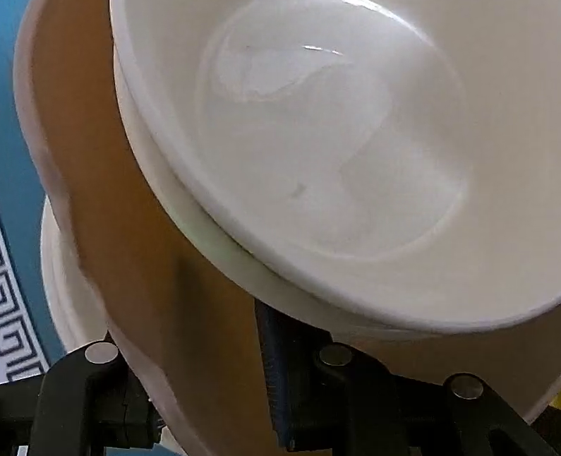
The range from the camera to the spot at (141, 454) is 18.7 centimetres.
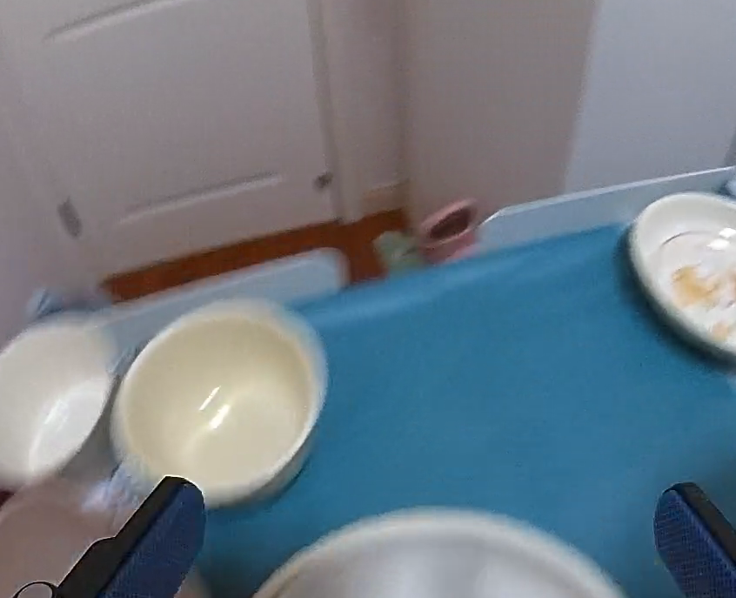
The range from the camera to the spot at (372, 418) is 32.5 centimetres.
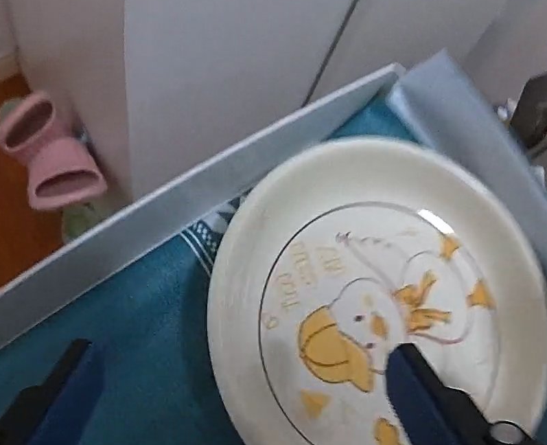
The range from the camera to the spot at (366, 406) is 17.6 centimetres.
